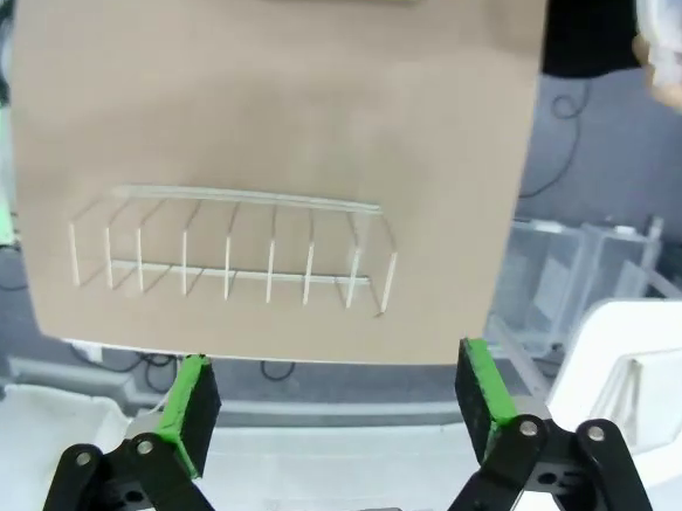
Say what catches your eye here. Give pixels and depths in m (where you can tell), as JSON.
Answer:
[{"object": "wire rack", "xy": [235, 257]}, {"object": "brown table", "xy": [277, 116], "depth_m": 0.408}, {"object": "clear lid", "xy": [665, 15]}]

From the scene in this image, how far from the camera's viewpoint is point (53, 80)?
359 millimetres

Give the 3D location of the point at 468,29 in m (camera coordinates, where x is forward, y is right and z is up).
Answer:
(0.388, 0.132, 0.237)

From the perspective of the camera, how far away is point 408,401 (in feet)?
5.751

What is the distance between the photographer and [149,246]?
0.442 meters

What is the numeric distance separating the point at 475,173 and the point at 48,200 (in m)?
0.490

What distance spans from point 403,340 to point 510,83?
334 millimetres

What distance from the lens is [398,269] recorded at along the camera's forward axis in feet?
1.596

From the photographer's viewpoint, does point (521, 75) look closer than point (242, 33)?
No

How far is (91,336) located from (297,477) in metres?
1.181

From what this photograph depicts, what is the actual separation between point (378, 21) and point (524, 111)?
18.9 centimetres

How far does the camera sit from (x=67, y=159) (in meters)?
0.395

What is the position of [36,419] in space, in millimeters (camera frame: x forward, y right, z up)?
(1301, -1223, -648)

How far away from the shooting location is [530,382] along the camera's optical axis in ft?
2.765

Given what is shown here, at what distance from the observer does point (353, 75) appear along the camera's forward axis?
0.399 metres

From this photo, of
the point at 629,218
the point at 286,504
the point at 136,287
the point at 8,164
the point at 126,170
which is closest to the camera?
the point at 126,170

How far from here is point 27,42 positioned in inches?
13.24

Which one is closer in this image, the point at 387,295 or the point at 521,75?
the point at 521,75
